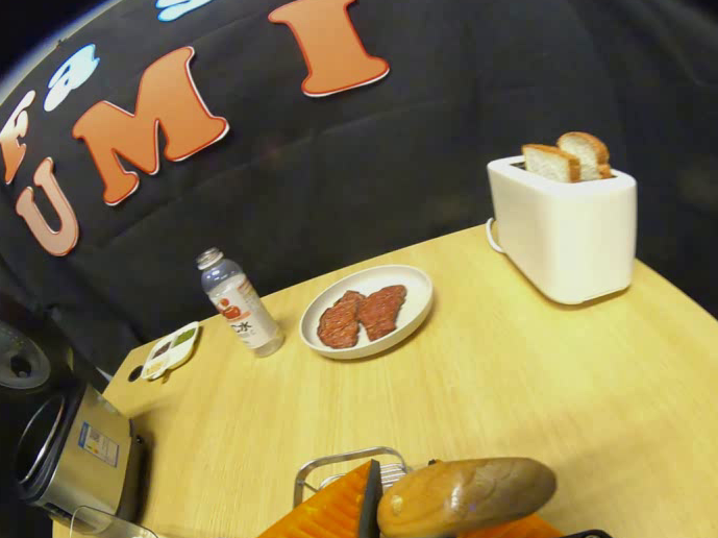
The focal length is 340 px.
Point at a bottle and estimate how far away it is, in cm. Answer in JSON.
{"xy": [232, 294], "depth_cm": 41.7}
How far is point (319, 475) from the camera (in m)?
0.272
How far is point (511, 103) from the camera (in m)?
0.478
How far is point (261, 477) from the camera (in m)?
0.289
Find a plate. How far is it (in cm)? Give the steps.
Position in the image: (380, 276)
Opposite edges: (304, 339), (431, 285)
Size in pixels = √((431 − 304)² + (339 − 285)²) = 138 px
Actual size ≈ 19.5 cm
Distance = focal length × actual size / size in pixels = 340 × 19.5 / 138 = 48.0 cm
